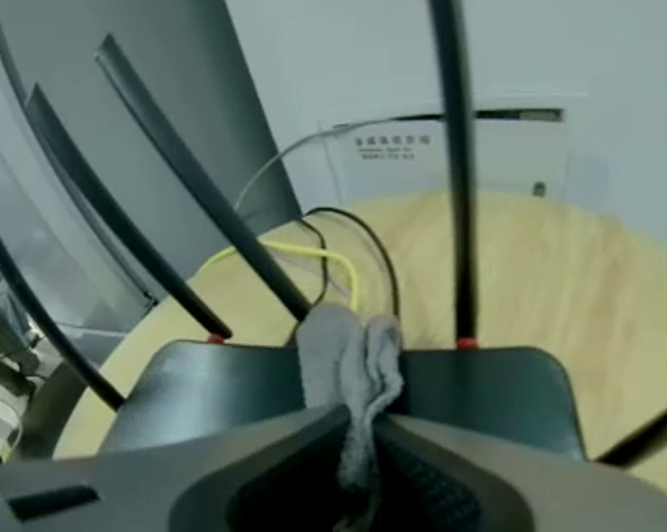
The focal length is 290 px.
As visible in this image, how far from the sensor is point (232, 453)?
67 mm

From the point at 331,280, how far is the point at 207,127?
0.425 metres

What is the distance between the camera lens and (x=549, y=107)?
0.820 feet

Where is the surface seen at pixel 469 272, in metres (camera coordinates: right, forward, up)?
(0.057, 0.115, -0.003)

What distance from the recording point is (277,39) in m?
0.335

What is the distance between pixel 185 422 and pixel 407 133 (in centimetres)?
36.2

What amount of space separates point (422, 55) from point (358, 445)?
368mm

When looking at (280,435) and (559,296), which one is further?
(559,296)

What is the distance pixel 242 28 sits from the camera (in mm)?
339

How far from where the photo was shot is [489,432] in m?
0.099

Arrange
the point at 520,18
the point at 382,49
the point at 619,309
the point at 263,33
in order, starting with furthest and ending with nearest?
the point at 263,33 → the point at 382,49 → the point at 520,18 → the point at 619,309

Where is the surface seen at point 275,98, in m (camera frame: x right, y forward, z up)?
(-0.091, 0.398, 0.249)

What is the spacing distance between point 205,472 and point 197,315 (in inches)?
5.88

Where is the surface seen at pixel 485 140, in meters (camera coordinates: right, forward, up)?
(0.168, 0.286, 0.141)

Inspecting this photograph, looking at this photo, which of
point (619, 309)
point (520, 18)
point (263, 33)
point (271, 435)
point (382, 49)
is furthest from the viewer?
point (263, 33)

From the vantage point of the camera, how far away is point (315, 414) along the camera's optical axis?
0.101 metres

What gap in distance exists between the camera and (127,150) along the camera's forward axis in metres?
0.341

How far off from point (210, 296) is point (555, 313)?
1.035 ft

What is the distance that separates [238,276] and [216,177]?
0.294 metres

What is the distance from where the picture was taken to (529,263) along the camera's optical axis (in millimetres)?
215

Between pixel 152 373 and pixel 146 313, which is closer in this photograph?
pixel 152 373

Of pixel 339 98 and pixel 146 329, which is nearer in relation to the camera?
pixel 146 329

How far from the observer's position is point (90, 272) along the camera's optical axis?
0.967 feet
